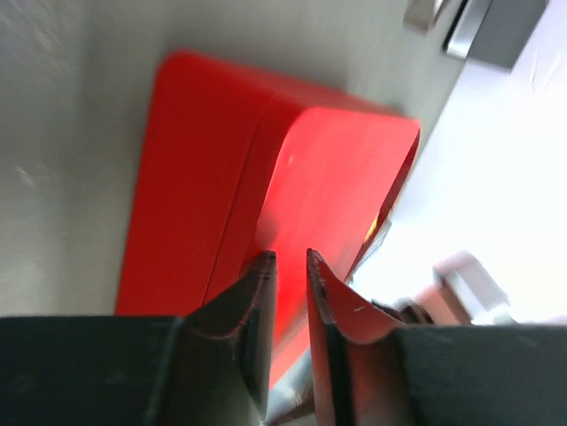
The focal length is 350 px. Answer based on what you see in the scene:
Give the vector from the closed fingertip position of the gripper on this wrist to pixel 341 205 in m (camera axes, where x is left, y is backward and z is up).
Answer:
(-0.031, -0.059, 0.024)

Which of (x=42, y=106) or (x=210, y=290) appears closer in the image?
(x=42, y=106)

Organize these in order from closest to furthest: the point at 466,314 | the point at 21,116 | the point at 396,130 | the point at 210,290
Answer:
the point at 21,116, the point at 210,290, the point at 466,314, the point at 396,130

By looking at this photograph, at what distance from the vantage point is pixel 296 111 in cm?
11.4

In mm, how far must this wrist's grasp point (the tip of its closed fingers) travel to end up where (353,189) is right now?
81

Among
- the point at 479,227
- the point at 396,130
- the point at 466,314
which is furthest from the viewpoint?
the point at 479,227

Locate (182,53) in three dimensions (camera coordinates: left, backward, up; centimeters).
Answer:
(4.2, -13.9, 6.4)

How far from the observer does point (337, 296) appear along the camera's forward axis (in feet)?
0.304

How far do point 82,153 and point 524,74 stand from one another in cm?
75.6

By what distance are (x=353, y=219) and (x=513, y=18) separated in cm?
48.3

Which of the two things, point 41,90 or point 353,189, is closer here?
point 41,90

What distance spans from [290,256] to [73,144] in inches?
4.02

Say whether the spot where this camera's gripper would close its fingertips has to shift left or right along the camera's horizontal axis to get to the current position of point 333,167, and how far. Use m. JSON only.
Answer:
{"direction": "right", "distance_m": 0.020}

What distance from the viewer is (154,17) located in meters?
0.125

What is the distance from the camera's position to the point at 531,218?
69.1 cm

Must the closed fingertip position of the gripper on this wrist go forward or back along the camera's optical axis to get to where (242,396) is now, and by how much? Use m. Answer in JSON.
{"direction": "back", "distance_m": 0.084}

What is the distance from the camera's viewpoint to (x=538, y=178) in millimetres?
666

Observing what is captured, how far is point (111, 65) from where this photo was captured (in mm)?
121

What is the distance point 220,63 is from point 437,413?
0.143m

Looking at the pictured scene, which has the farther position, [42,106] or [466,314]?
[466,314]

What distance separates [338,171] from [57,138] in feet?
0.387

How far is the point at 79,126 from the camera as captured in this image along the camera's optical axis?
0.123 m

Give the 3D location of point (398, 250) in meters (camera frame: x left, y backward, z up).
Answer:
(-0.280, -0.878, -0.094)

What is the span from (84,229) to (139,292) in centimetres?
4.2

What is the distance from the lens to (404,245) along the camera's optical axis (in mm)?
865

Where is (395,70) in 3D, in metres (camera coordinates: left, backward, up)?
(-0.112, -0.358, 0.148)

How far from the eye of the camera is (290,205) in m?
0.140
